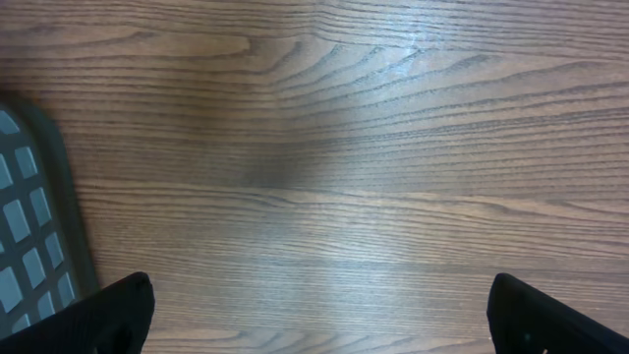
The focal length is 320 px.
camera-to-point <288, 231> distance: 30.0 centimeters
distance camera to point <250, 270>: 31.5 centimeters
depth of point <143, 308>: 9.1 centimeters
